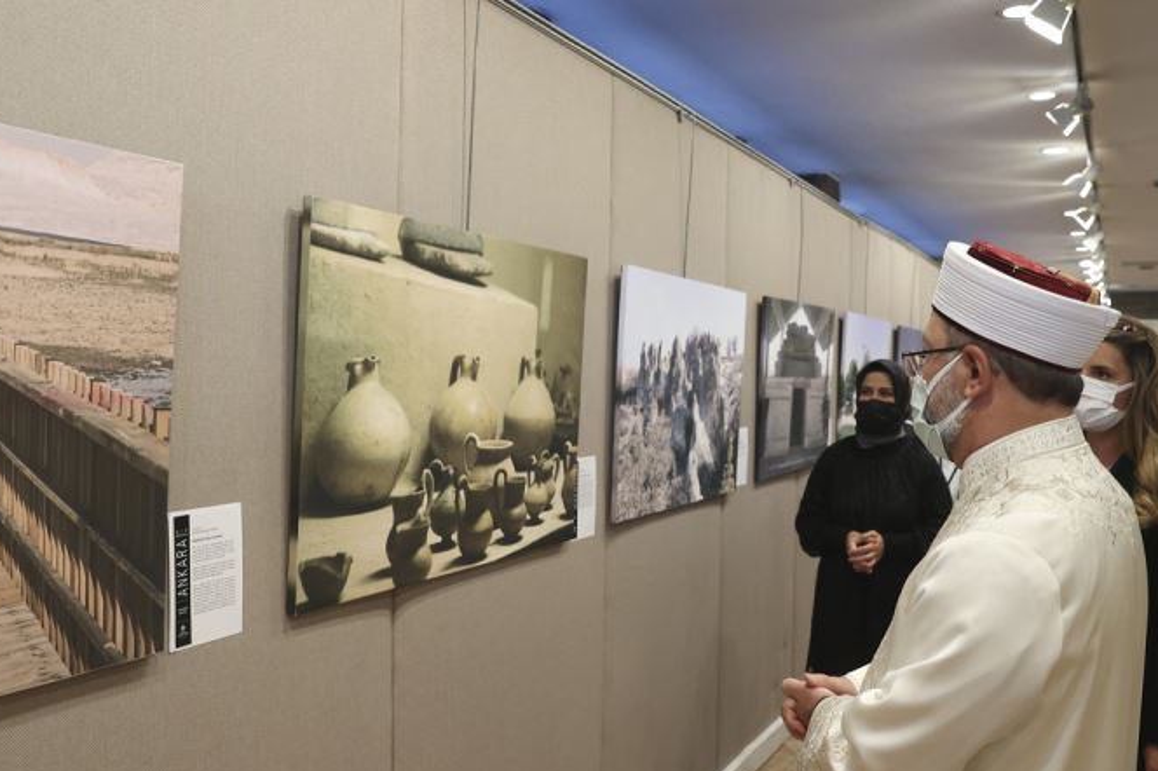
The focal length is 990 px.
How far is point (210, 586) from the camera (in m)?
1.824
